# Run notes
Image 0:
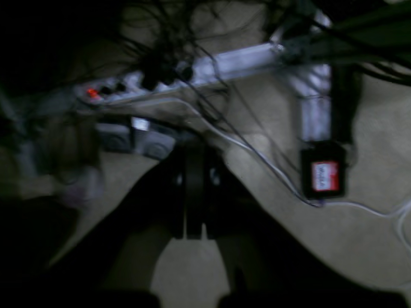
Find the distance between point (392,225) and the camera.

Point (392,225) sits about 31.1 in away.

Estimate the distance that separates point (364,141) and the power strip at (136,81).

Looks like 25.8 in.

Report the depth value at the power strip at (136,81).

Close to 20.6 in.

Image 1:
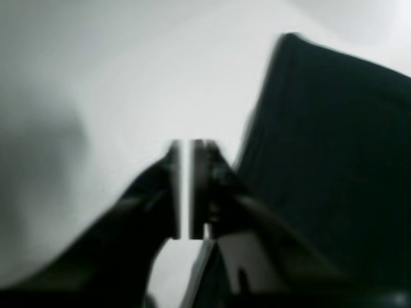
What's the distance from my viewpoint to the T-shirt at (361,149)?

It's about 10.6 in away.

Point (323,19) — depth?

12.0 in from the camera.

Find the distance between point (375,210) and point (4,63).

roughly 16.9 in

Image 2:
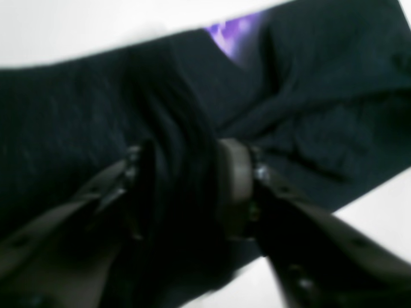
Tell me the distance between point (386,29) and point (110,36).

They're about 11.5 in apart.

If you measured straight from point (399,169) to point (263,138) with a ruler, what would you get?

approx 6.4 in

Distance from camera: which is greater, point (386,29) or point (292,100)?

Point (386,29) is the farther one.

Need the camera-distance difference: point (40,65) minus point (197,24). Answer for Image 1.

Something like -1.5 in.

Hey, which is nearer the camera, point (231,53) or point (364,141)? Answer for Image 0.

Point (231,53) is in front.

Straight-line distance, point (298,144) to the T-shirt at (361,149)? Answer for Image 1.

It's about 2.8 in.

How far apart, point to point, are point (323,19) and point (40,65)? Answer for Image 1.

13.6 in

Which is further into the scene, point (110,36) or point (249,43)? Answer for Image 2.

I think point (249,43).

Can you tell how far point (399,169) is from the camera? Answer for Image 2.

It's 9.9 in away.

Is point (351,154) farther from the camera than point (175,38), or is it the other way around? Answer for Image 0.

Point (351,154).

